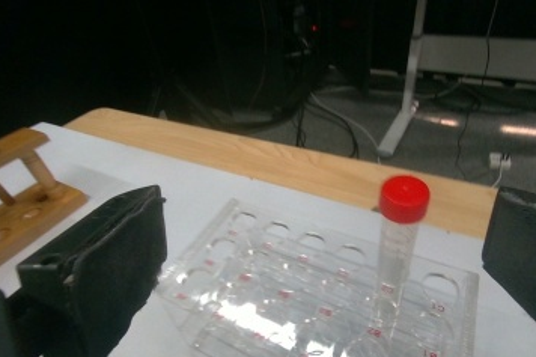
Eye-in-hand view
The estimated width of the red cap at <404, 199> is 2 cm.
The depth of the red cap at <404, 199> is 14 cm.
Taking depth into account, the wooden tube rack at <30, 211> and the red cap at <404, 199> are 37 cm apart.
